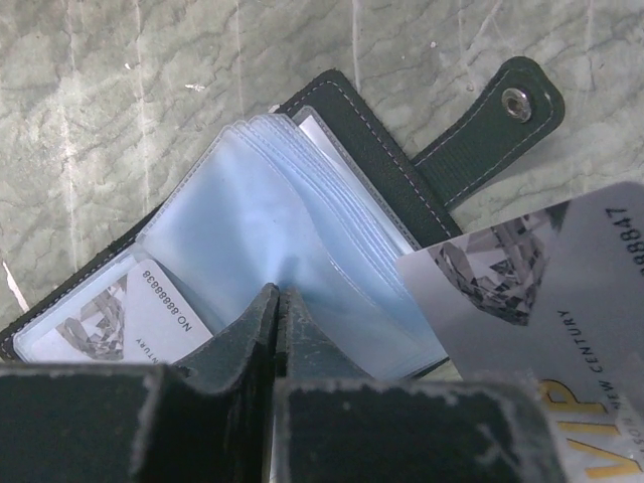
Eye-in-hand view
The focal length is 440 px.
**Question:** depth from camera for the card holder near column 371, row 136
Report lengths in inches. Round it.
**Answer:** Approx. 6 in

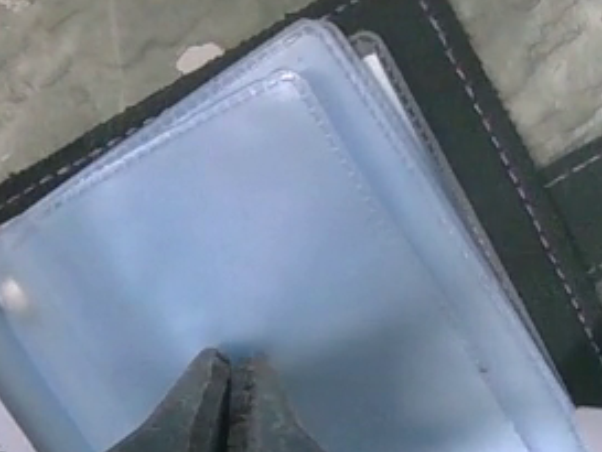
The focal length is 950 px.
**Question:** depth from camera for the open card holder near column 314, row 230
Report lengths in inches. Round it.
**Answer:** Approx. 6 in

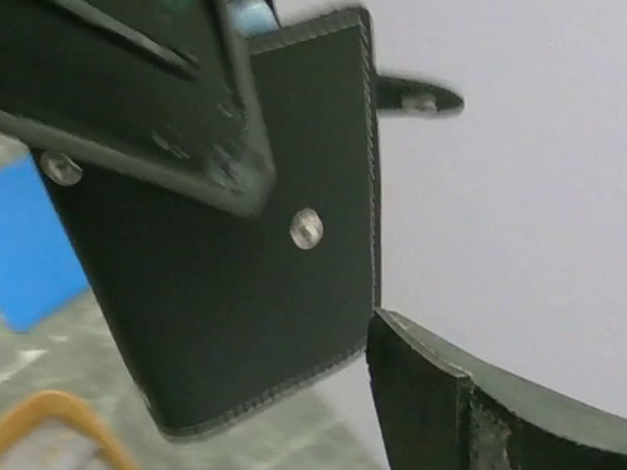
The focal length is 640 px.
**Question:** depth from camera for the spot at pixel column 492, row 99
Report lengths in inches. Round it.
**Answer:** Approx. 25 in

